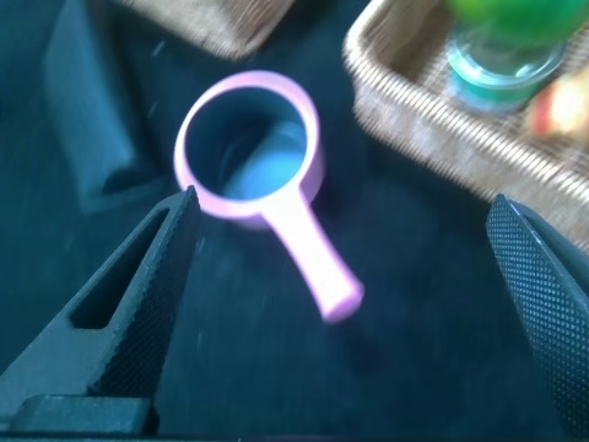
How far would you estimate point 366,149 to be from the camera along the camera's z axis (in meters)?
0.28

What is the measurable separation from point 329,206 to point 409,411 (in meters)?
0.14

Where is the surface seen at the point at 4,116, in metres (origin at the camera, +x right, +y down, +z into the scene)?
(-0.255, -0.092, 0.362)

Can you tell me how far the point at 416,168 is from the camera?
0.27m

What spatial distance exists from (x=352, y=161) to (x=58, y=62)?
24.5cm

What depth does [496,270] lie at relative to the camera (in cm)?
24.0

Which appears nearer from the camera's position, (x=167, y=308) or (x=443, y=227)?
(x=167, y=308)

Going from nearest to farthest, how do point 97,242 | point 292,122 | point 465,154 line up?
point 465,154, point 292,122, point 97,242

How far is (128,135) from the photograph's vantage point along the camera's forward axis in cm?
28.6

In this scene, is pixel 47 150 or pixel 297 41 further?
pixel 47 150

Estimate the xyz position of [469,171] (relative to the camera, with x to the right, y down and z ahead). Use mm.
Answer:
(106, -30, 236)

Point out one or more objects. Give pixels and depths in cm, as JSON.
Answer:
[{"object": "saucepan", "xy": [249, 141], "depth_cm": 29.7}]

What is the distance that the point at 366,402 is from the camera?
0.787 feet

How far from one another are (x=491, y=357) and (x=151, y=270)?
0.21m

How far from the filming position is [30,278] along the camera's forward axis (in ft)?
1.03

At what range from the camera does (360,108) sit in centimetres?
27.0

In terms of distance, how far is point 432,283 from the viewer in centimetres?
24.7
